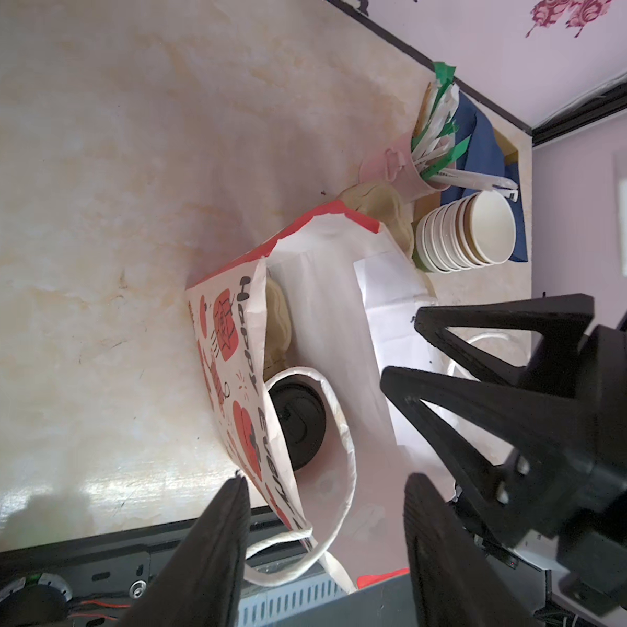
(1) gripper has to go right for the red-and-white paper bag at x=220, y=347?
Solution: no
(2) Robot, how far forward along the gripper's axis is the red-and-white paper bag at x=220, y=347 from your fingertips? Say it as you would aloud.
Solution: sixteen centimetres
